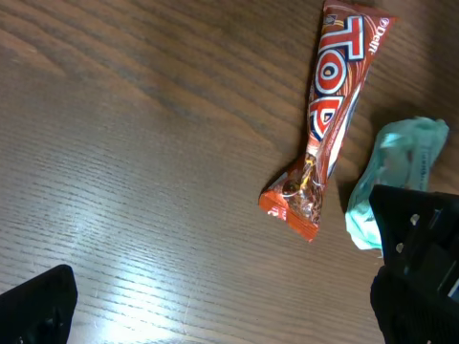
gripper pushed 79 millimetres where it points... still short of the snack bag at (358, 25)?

Yes.

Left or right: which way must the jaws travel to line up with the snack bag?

Right.

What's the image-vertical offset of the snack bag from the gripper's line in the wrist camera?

The snack bag is 70 millimetres up.

